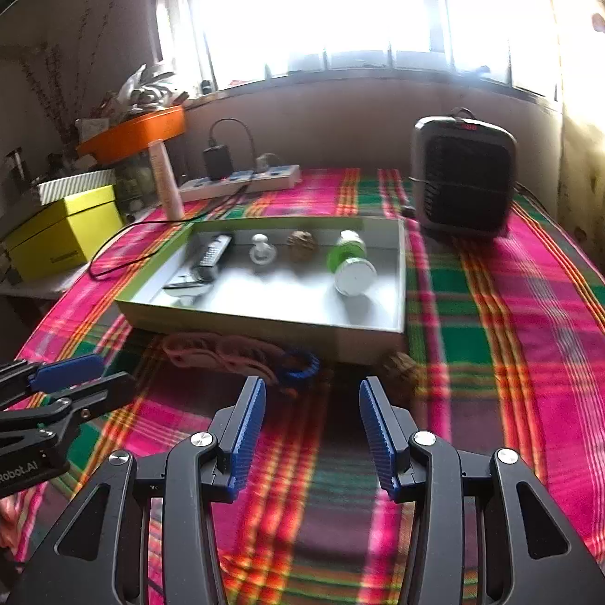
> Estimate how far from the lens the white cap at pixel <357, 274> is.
22.4cm
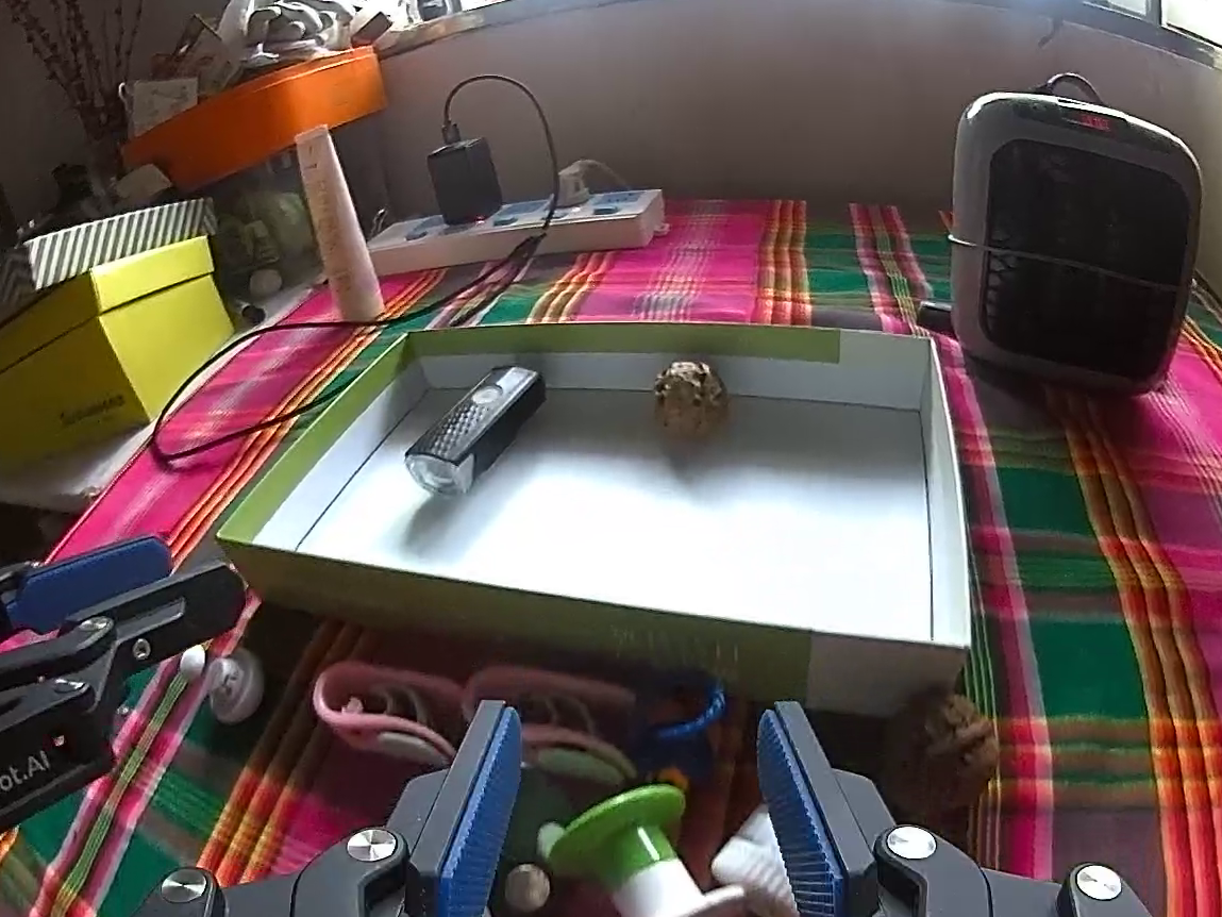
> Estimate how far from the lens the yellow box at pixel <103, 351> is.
33.7cm
